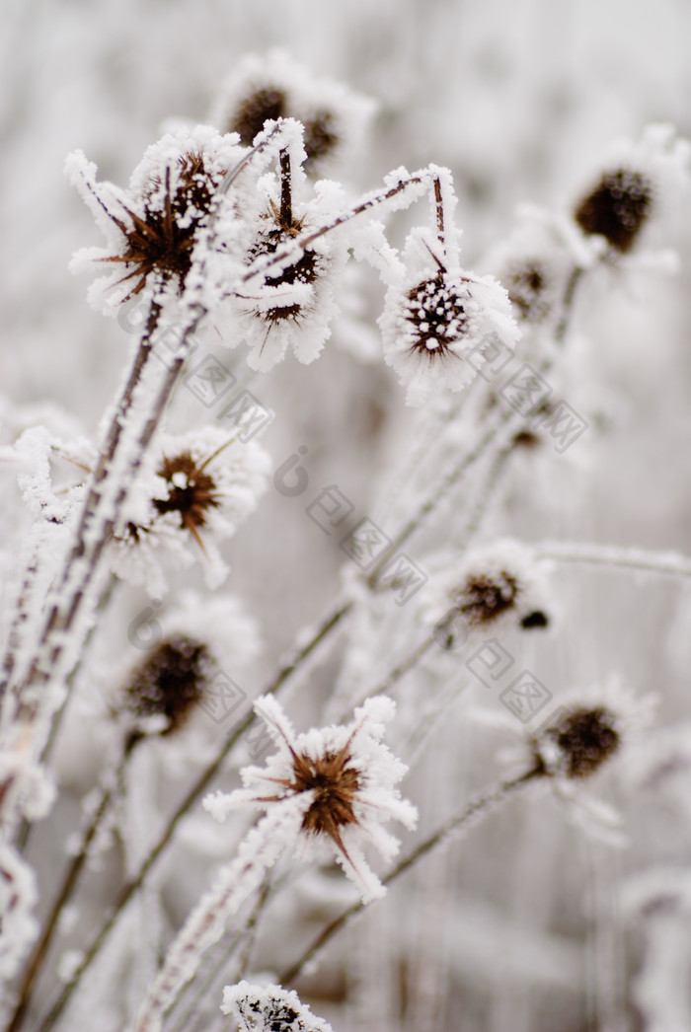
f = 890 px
**Question:** Find the depth of the frost-covered flower head at (290, 275). Answer in inches. Tell me briefly.
**Answer:** The frost-covered flower head at (290, 275) sits about 6.7 inches away.

**Question:** How far is the curved stem at (416, 856) from where the picture was taken in inches? Tell me briefly.
**Answer:** I'd say 8.3 inches.

**Question:** Depth reading at the out-of-focus flower head at (153, 212) in inches? Tell me briefly.
**Answer:** About 6.5 inches from the camera.

**Question:** Using depth, how far is the out-of-focus flower head at (153, 212) from the frost-covered flower head at (290, 275) in inches? Tell me briefly.
**Answer:** Around 1.1 inches, point to point.

**Question:** What is the distance between the camera and the spot at (345, 614) in inches? Tell me briefly.
**Answer:** Estimated at 9.9 inches.

**Question:** quick q: the seed head cluster at (166, 224) under 10 inches from the cam? Write 1 for yes and 0 for no.
**Answer:** 1

